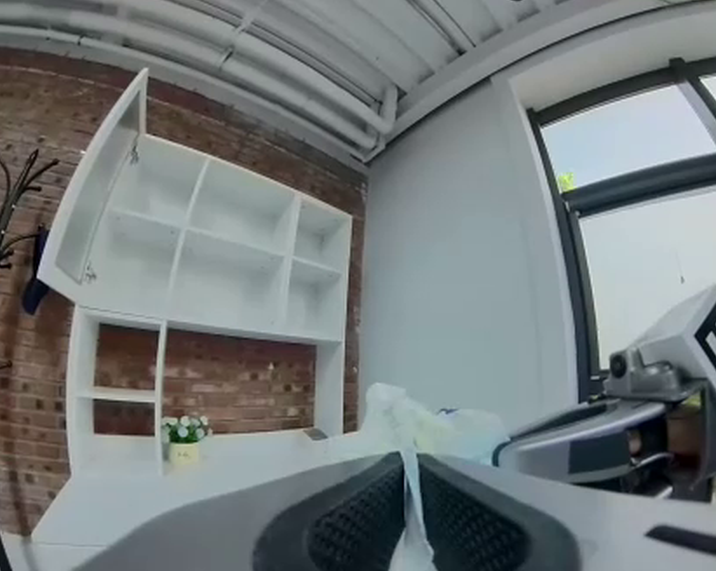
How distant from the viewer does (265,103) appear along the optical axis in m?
1.423

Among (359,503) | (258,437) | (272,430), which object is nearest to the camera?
(359,503)

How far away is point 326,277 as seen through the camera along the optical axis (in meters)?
1.330

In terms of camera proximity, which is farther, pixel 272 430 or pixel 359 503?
pixel 272 430

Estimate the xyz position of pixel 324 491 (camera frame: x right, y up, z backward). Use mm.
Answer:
(-12, -61, -66)

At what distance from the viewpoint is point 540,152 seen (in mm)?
1170

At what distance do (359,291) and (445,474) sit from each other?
5.427 ft

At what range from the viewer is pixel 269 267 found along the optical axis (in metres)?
1.240

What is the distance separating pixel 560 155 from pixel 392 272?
116.4 centimetres

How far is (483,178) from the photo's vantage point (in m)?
1.180

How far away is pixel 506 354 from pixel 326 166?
1.645 m

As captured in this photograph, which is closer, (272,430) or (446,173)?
(272,430)

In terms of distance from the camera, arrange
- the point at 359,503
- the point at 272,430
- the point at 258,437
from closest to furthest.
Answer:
the point at 359,503 < the point at 258,437 < the point at 272,430

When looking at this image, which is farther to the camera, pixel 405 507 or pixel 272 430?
pixel 272 430

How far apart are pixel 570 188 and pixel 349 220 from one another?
3.812 feet

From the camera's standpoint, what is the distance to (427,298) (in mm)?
1273

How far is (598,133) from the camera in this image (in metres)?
0.978

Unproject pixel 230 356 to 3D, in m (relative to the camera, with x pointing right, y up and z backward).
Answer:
(-0.600, -0.313, -1.171)

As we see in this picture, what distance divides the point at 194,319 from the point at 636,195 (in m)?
1.888

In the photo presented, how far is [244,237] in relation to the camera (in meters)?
1.289

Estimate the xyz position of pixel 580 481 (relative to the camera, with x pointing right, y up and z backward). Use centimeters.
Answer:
(11.6, -10.3, -8.5)

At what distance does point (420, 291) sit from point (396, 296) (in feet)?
0.573

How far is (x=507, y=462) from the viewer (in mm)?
113
